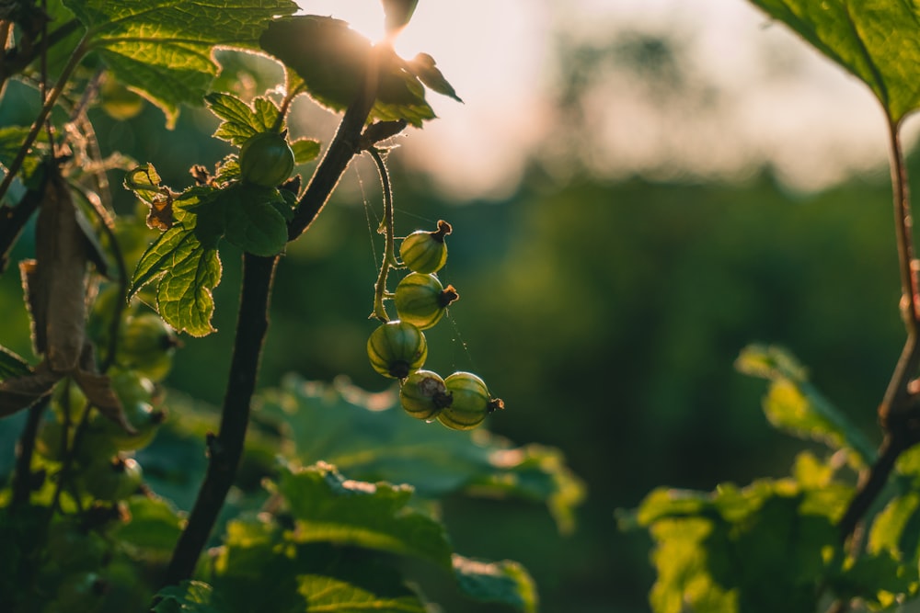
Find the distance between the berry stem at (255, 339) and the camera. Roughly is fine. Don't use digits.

Eight inches

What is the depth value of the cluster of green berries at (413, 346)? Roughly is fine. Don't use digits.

Eight inches

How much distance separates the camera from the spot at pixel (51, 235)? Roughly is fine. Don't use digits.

Nine inches

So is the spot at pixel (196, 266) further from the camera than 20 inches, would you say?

No

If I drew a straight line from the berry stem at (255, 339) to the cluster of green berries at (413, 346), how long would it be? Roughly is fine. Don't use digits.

One inch

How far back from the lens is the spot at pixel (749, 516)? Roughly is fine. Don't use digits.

Thirteen inches

